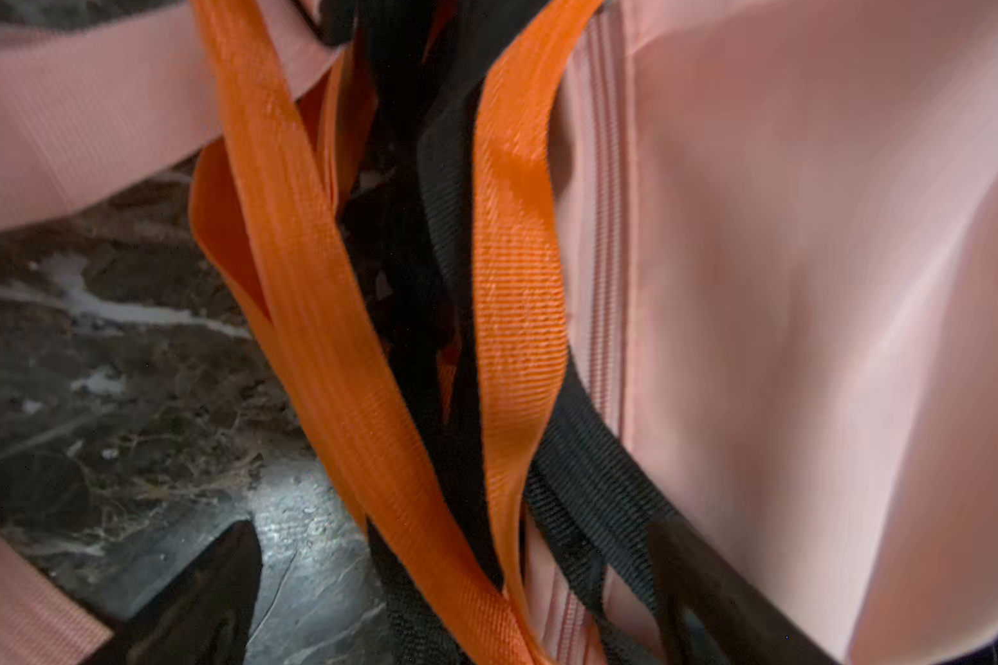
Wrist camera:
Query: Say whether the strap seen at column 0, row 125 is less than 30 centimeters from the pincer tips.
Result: yes
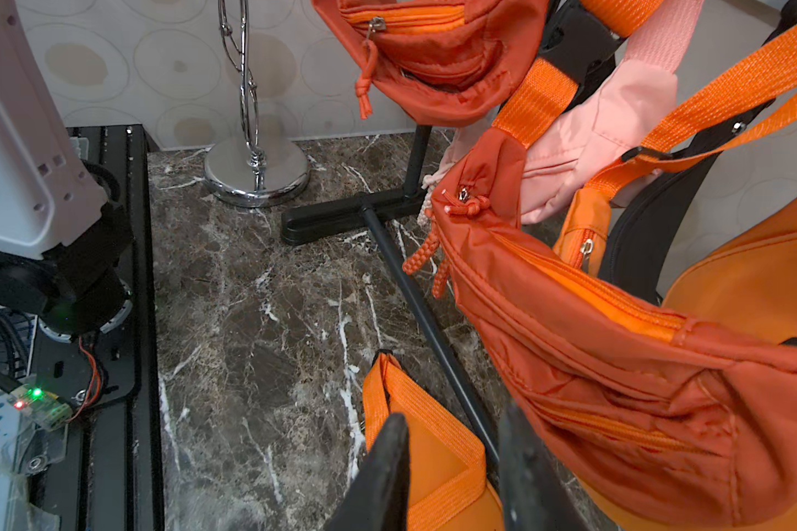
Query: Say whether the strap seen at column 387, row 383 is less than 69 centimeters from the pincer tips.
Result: yes
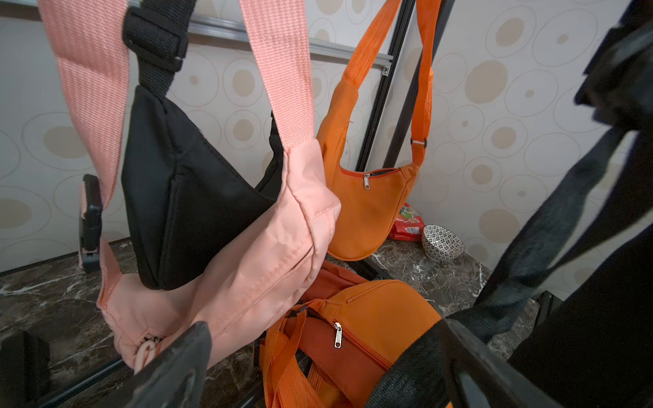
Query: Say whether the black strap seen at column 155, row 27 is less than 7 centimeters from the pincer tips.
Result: no
